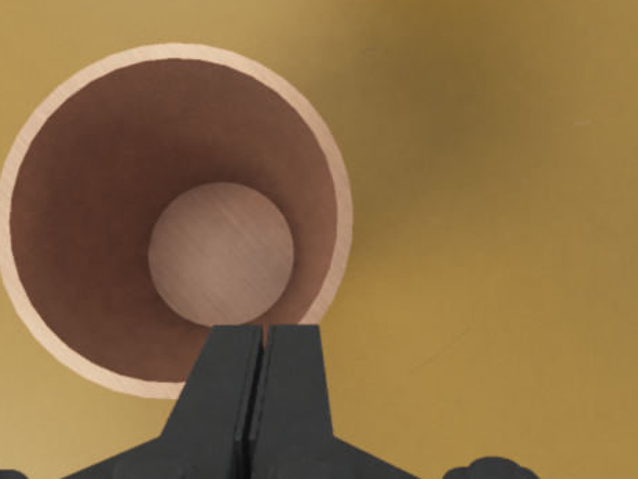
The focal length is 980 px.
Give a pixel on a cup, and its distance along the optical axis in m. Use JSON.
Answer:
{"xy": [169, 212], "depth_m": 0.294}

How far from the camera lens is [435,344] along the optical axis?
29.5cm

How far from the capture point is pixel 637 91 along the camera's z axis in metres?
0.302

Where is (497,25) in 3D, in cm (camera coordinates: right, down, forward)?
(5.6, -6.7, 30.4)

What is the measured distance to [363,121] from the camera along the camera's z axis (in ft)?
0.987

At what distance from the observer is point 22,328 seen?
0.295 metres

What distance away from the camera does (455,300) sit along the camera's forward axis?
0.972ft

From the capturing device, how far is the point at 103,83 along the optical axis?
19.9 cm

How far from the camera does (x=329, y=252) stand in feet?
0.657

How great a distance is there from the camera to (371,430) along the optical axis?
29.3 centimetres

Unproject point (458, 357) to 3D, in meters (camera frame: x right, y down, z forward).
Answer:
(0.042, 0.035, 0.295)
